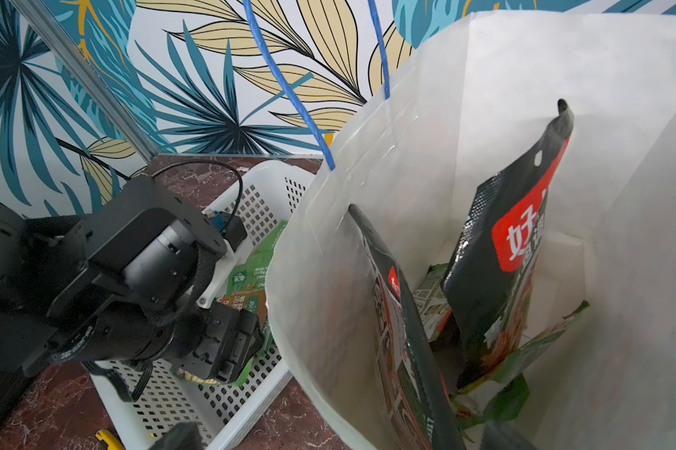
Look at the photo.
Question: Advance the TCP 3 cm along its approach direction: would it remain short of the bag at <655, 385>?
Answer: Yes.

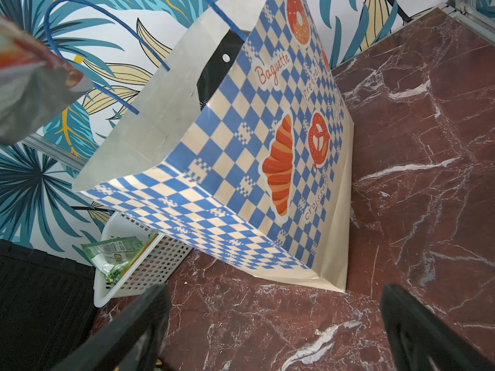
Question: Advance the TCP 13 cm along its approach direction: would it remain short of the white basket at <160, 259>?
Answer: Yes.

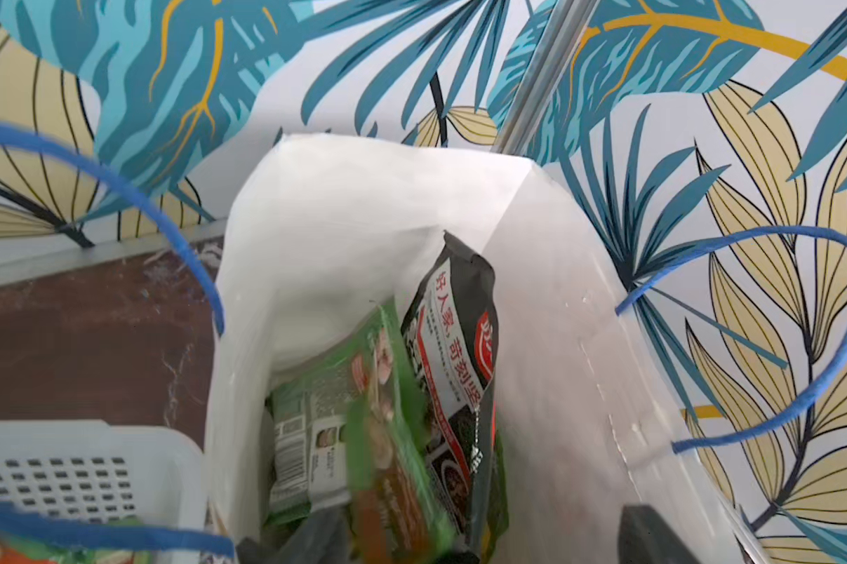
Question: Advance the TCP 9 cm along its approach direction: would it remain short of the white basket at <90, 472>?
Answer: Yes.

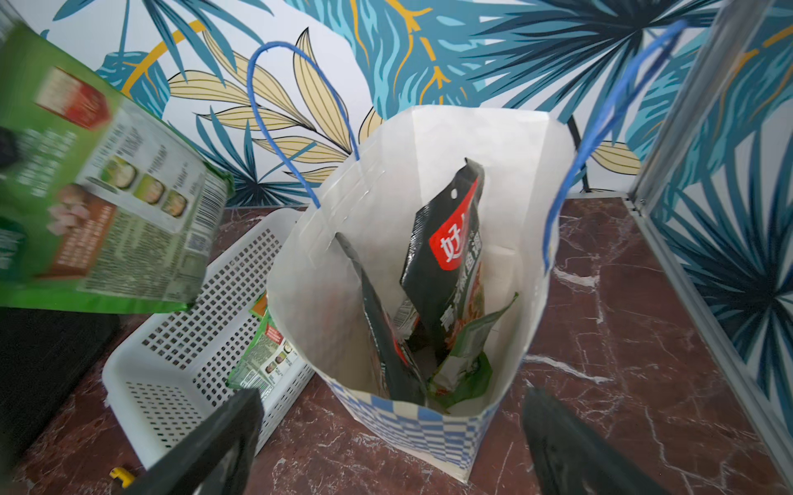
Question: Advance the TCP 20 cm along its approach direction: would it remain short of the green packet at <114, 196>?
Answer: No.

